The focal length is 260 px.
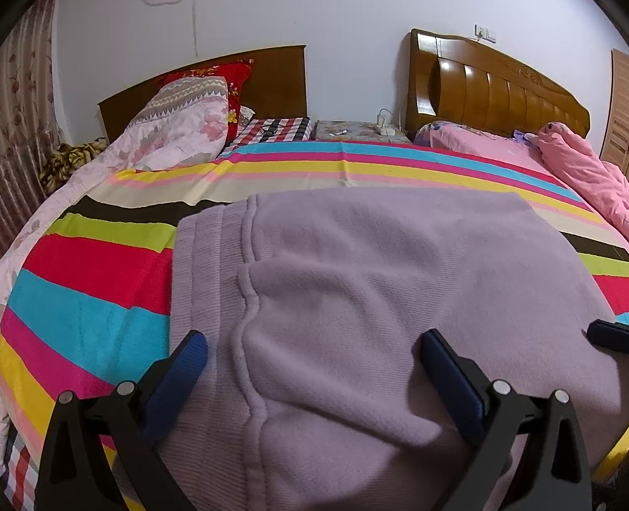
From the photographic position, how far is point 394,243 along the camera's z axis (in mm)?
131

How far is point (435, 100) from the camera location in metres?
1.137

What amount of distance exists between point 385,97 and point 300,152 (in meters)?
1.251

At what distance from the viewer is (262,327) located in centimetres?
10.6

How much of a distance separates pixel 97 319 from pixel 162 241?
102 millimetres

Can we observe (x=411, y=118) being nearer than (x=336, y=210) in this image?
No

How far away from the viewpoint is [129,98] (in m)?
1.137

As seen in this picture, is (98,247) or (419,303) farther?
(98,247)

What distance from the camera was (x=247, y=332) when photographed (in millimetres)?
104

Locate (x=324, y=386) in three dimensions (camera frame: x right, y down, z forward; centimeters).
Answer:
(0.4, 4.8, 8.5)

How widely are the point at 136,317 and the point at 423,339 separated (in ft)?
0.633

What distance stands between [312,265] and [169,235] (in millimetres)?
183

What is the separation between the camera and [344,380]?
0.291 feet

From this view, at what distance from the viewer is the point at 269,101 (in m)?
1.289

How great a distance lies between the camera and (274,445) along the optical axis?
7.0 centimetres

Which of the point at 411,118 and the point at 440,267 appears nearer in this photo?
the point at 440,267

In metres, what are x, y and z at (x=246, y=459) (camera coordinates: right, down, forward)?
(-0.025, 0.074, 0.069)

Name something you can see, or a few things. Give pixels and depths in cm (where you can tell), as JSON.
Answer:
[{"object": "bedside table", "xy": [356, 130], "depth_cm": 123.1}, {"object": "lilac fleece pants", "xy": [356, 290], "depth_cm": 11.1}, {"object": "bright striped bedspread", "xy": [87, 281]}, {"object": "ribbed waistband", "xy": [200, 264], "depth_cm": 13.5}, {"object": "floral quilt", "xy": [170, 128], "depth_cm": 89.2}]
